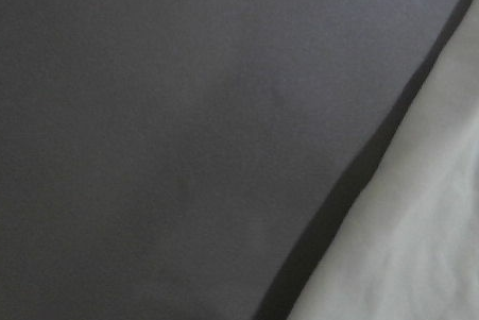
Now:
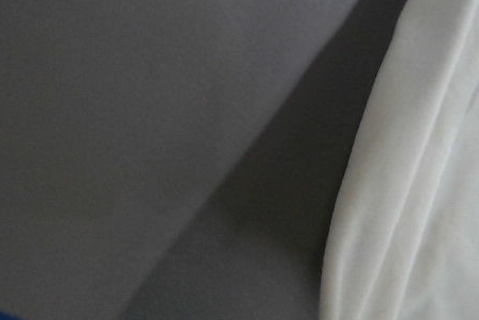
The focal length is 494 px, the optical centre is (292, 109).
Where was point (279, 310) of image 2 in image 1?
out of view
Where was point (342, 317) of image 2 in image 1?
out of view
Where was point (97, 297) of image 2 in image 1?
out of view
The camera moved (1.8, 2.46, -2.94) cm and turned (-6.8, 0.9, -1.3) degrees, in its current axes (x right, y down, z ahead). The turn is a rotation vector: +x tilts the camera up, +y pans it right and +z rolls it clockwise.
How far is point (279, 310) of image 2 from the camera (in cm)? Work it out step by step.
In image 1: out of view, so can't triangulate
Estimated depth ~ 22.0 cm
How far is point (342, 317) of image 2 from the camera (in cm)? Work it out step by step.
In image 1: out of view, so can't triangulate
Estimated depth ~ 18.2 cm
